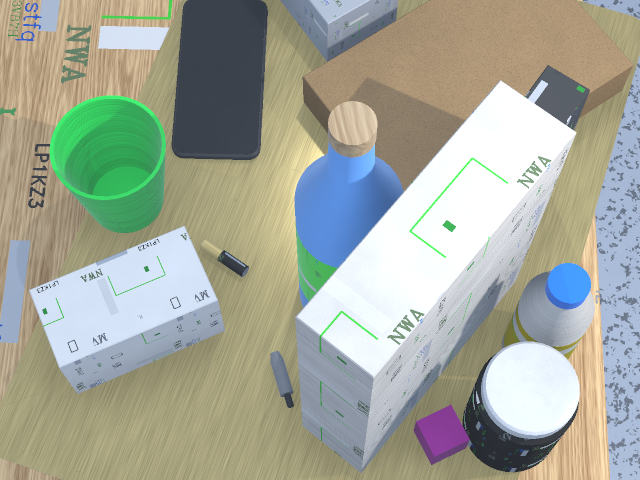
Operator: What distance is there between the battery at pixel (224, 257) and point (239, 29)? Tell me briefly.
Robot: They're about 22 cm apart.
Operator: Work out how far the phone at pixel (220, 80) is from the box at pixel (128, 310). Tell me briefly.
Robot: The distance is about 25 cm.
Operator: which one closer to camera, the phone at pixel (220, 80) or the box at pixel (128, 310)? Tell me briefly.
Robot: The box is closest.
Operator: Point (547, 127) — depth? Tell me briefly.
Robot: The camera is 79 cm from point (547, 127).
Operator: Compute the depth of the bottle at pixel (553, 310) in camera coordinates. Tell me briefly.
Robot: Depth: 90 cm.
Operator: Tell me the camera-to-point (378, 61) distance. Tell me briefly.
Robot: I'd estimate 107 cm.
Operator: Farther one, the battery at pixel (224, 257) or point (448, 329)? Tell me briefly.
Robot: Farther: the battery at pixel (224, 257)
